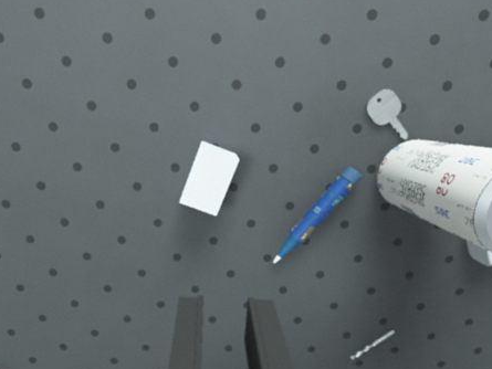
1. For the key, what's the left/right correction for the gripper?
16 centimetres to the right
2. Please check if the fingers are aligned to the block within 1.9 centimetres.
yes
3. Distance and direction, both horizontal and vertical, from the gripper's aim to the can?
16 centimetres to the right / 0 centimetres up
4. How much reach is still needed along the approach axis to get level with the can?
roughly 11 centimetres
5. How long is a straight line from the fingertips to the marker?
roughly 23 centimetres
